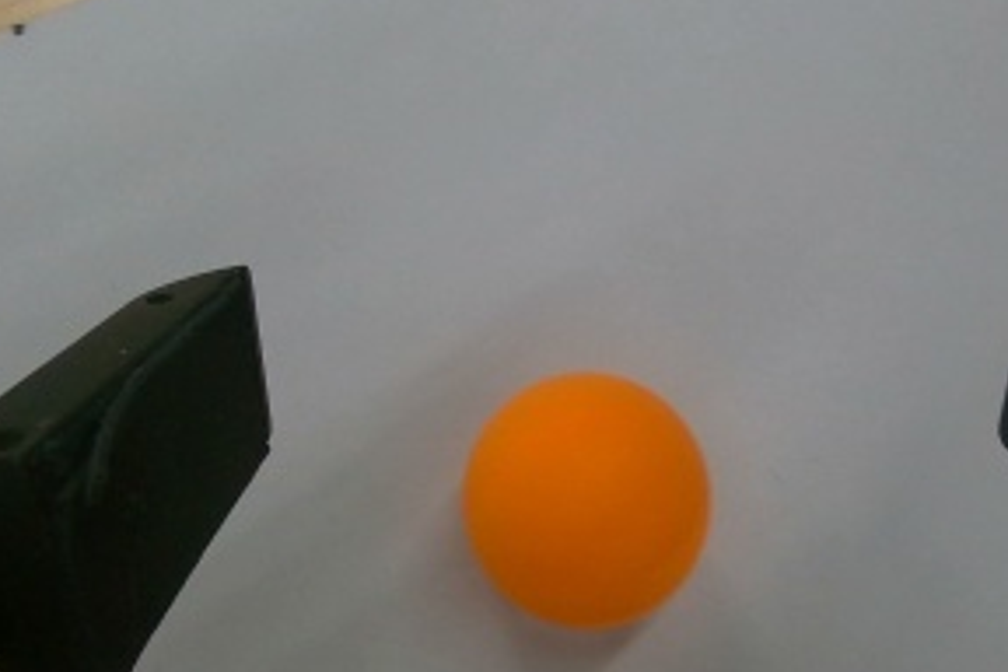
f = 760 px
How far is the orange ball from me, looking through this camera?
11.4 cm
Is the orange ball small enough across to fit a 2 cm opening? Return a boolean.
False
